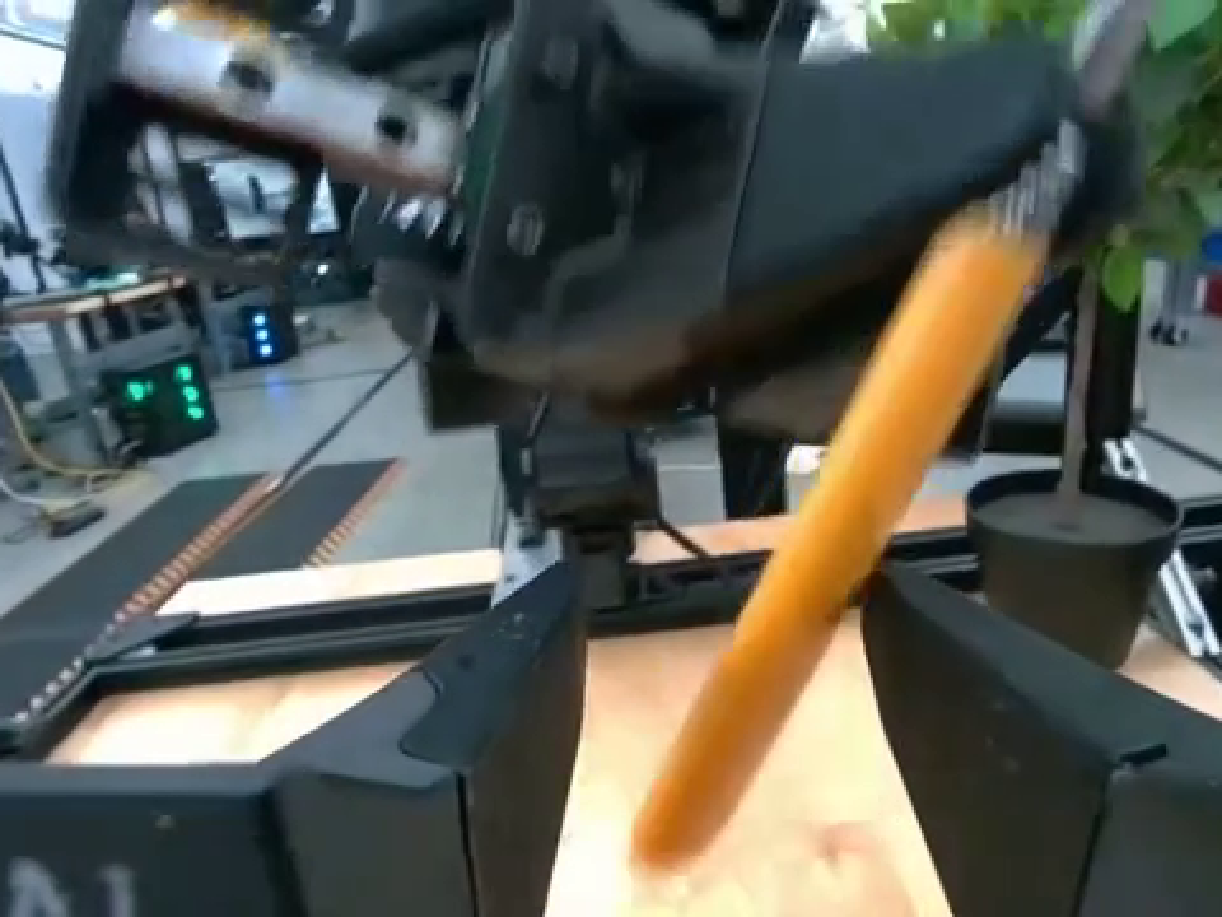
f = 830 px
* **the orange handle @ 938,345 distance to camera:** 8.5 centimetres
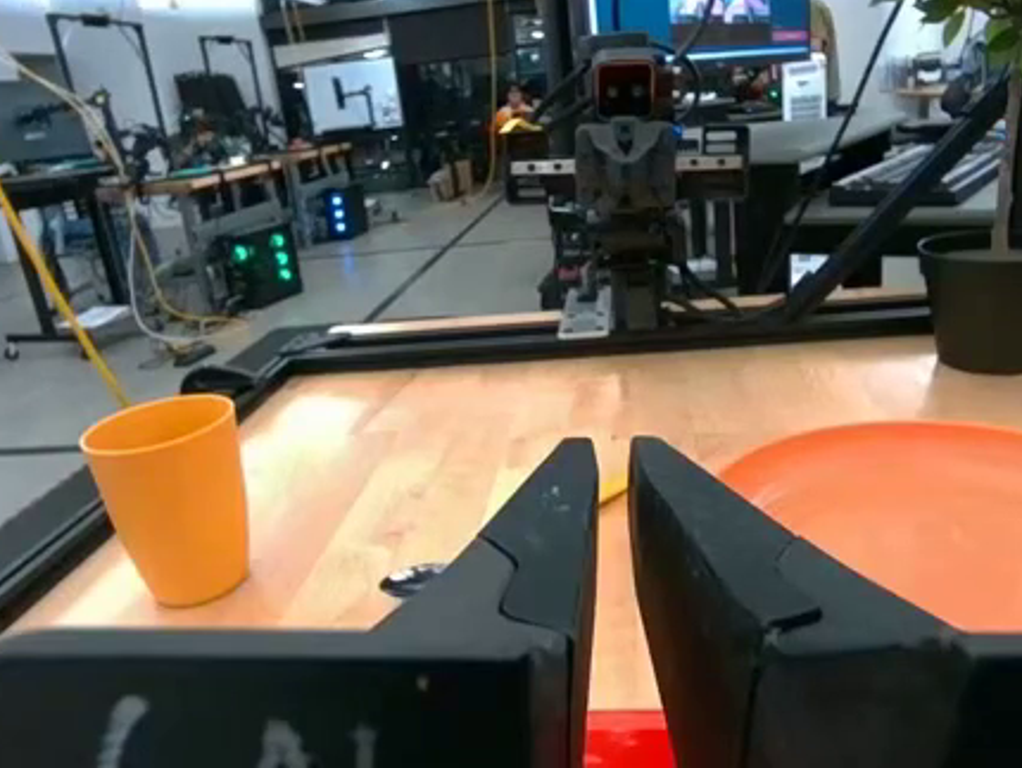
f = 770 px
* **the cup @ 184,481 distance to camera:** 40.7 centimetres
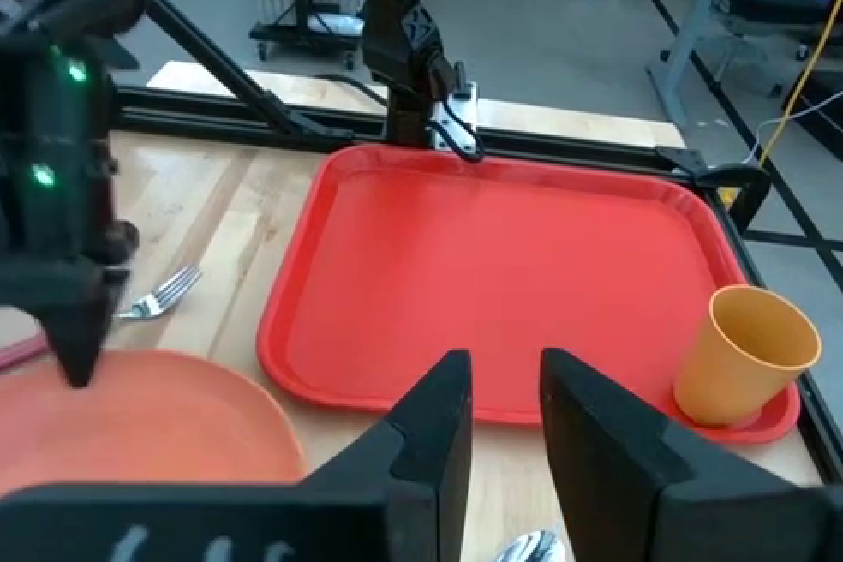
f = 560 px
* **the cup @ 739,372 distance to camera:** 38.0 centimetres
